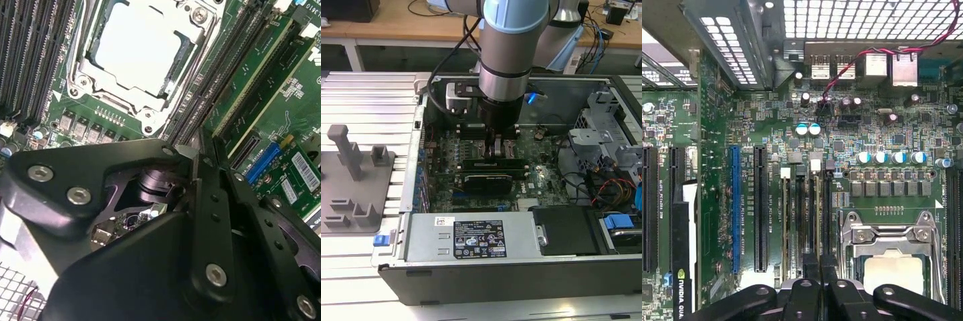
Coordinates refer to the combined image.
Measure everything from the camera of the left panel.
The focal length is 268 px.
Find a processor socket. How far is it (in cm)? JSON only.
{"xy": [137, 49], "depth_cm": 15.9}
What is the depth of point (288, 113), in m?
0.184
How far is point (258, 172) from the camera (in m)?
0.198
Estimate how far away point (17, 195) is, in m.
0.067
